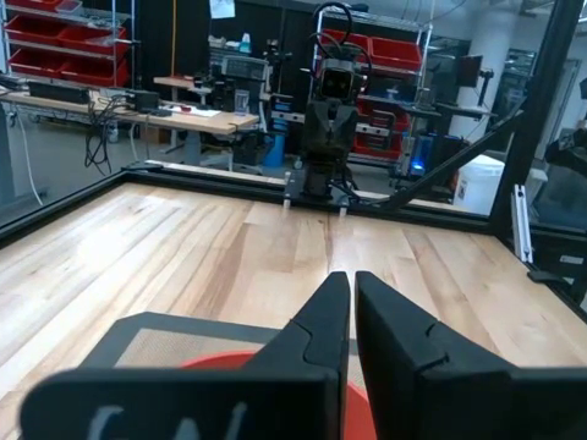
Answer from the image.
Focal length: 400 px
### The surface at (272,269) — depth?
Approximately 0.517 m.

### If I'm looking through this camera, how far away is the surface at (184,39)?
Approximately 4.467 m.

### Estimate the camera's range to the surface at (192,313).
Approximately 0.409 m.

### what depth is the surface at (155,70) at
Approximately 4.569 m.

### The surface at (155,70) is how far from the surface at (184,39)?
Approximately 0.470 m.

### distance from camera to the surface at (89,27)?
Approximately 4.568 m.

